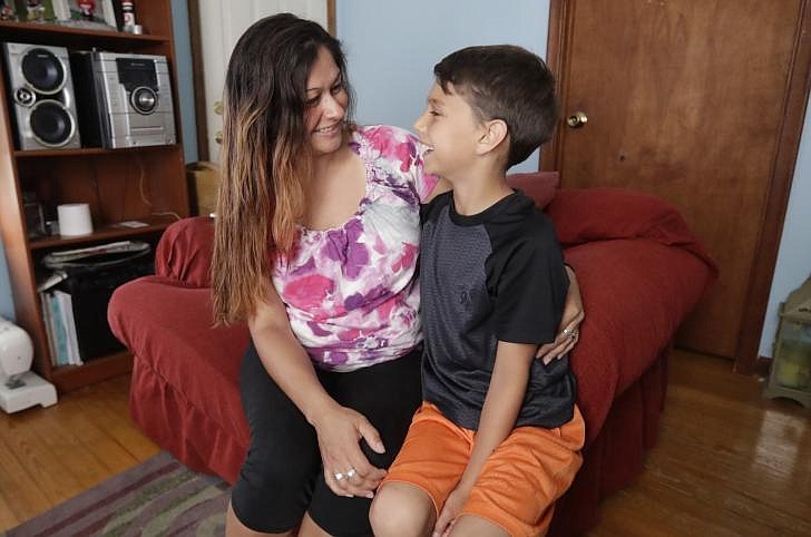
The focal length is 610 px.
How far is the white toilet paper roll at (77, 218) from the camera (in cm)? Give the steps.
Edges: (57, 220), (92, 220)
True size ≈ 12.2 cm
Apparent size = 92 − 57 = 35 px
Distance = focal length × true size / apparent size = 610 × 12.2 / 35 = 212.6 cm
